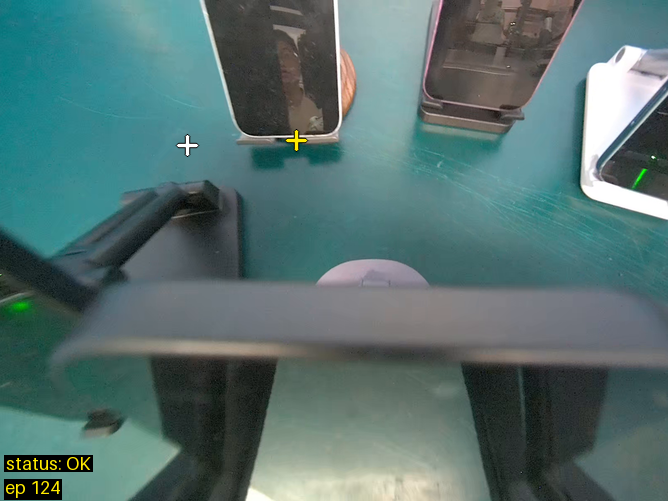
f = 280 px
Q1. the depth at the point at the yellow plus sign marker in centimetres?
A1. ~21.3 cm

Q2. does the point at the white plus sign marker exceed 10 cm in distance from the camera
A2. yes

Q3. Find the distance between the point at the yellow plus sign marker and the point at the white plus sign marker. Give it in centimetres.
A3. ~8.2 cm

